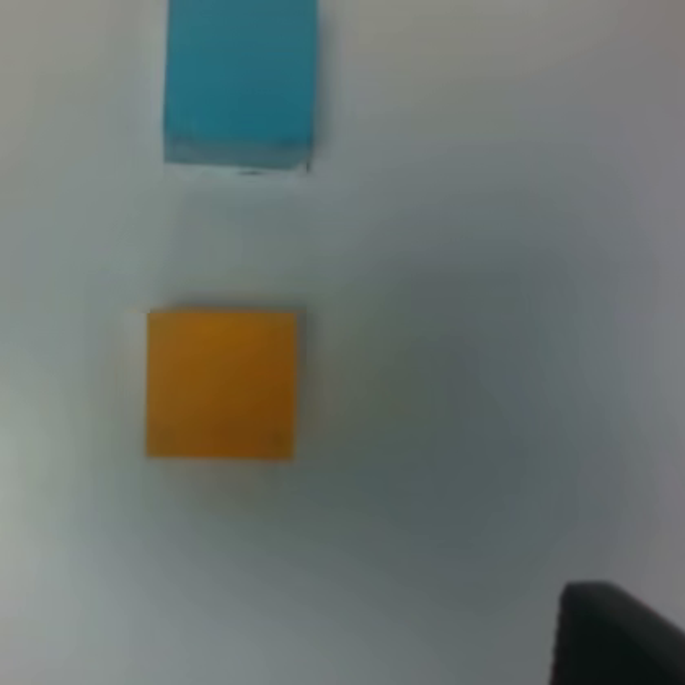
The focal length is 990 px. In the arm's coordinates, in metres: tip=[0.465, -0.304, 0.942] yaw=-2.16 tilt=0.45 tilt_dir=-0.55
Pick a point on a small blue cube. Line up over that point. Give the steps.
Small blue cube: at (240, 56)
Going straight down, the gripper lands at: (202, 523)
Offset right in the image ~ 0.009 m
Offset up in the image ~ 0.129 m
Image right, in the arm's axes = (cos(yaw), sin(yaw)) = (cos(-2.16), sin(-2.16)) = (-0.556, -0.831)
Image up, in the arm's axes = (-sin(yaw), cos(yaw)) = (0.831, -0.556)
Move = offset right * image right + offset up * image up = 0.009 * (-0.556, -0.831) + 0.129 * (0.831, -0.556) = (0.102, -0.079) m
New position = tip + move = (0.465, -0.304) + (0.102, -0.079) = (0.567, -0.383) m
Distance to move = sqrt(0.102**2 + (-0.079)**2) = 0.129 m
Lined up already (within 0.02 m)? 0.129 >= 0.02, so no
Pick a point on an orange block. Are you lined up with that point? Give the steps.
Orange block: at (222, 366)
Going straight down, the gripper lands at: (202, 523)
Offset right in the image ~ 0.005 m
Offset up in the image ~ 0.045 m
Image right, in the arm's axes = (cos(yaw), sin(yaw)) = (cos(-2.16), sin(-2.16)) = (-0.556, -0.831)
Image up, in the arm's axes = (-sin(yaw), cos(yaw)) = (0.831, -0.556)
Move = offset right * image right + offset up * image up = 0.005 * (-0.556, -0.831) + 0.045 * (0.831, -0.556) = (0.035, -0.029) m
New position = tip + move = (0.465, -0.304) + (0.035, -0.029) = (0.500, -0.333) m
Distance to move = sqrt(0.035**2 + (-0.029)**2) = 0.045 m
Lined up (within 0.02 m)? 0.045 >= 0.02, so no
